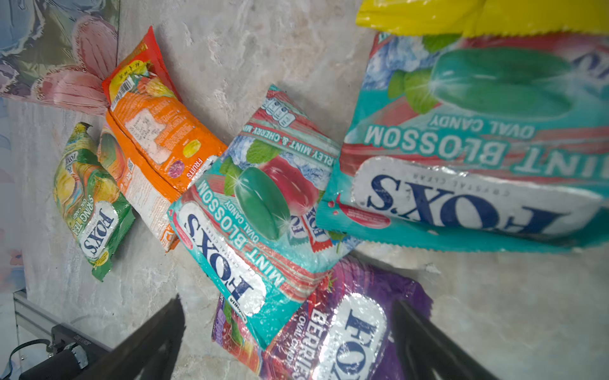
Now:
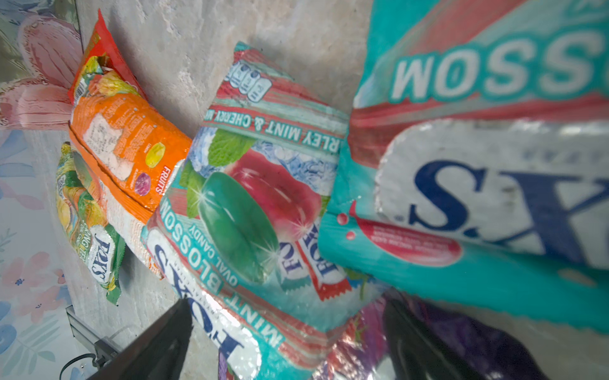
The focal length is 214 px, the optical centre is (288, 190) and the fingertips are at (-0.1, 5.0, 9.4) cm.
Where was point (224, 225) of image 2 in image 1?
[253, 201]
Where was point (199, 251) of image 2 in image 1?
[230, 219]
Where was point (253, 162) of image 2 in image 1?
[279, 164]
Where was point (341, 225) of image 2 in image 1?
[330, 207]
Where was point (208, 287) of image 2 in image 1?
[234, 244]
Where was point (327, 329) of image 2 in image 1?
[314, 272]
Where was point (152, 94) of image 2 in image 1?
[185, 100]
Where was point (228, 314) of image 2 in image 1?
[245, 264]
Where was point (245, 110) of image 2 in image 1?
[276, 131]
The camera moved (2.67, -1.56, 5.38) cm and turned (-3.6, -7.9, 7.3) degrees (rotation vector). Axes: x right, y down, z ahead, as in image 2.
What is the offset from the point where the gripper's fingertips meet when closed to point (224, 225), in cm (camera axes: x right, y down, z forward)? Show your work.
Same point in image 1: (253, 201)
Lens distortion: small
Corrected for the turn = (253, 201) rotated by (3.6, 7.9, -7.3) degrees = (284, 190)
Parallax in x = 284 - 224 = 60 px
Pixels from centre = 284 - 288 = -4 px
Depth = (focal length × move right - pixels from centre × move ahead) / parallax = (214 × 2.67 - (-4) × 5.38) / 60 = (571.38 - (-21.52)) / 60 = 592.9 / 60 = 9.9 cm
Right of the camera = (x - centre x) × depth / focal length = (224 - 288) × 9.9 / 214 = -3.0 cm
Down from the camera = (y - centre y) × depth / focal length = (225 - 190) × 9.9 / 214 = 1.6 cm
From the fingertips = (right, down, depth) - fingertips = (-3.0, 1.6, 9.9) - (-0.1, 5.0, 9.4) = (-2.9, -3.4, 0.5) cm
Would closing now pinch that exact spot? no
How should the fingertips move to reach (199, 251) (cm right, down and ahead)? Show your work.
Same point in image 1: (230, 219)
Lens distortion: small
Corrected for the turn = (230, 219) rotated by (3.6, 7.9, -7.3) degrees = (264, 210)
Parallax in x = 264 - 199 = 65 px
Pixels from centre = 264 - 288 = -24 px
Depth = (focal length × move right - pixels from centre × move ahead) / parallax = (214 × 2.67 - (-24) × 5.38) / 65 = (571.38 - (-129.12)) / 65 = 700.5 / 65 = 10.8 cm
Right of the camera ≈ -4.5 cm
Down from the camera ≈ 2.9 cm
From the fingertips = (right, down, depth) - fingertips = (-4.5, 2.9, 10.8) - (-0.1, 5.0, 9.4) = (-4.4, -2.1, 1.4) cm
Would closing now pinch that exact spot? no
